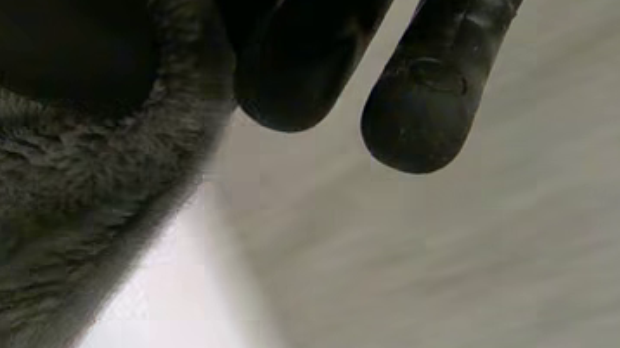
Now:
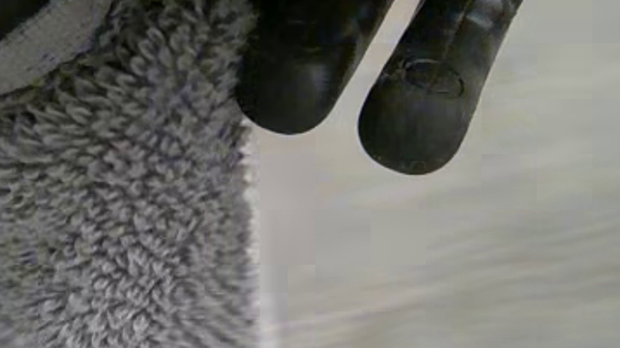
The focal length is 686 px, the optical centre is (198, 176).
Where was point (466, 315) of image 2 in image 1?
[377, 179]
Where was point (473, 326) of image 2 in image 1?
[385, 187]
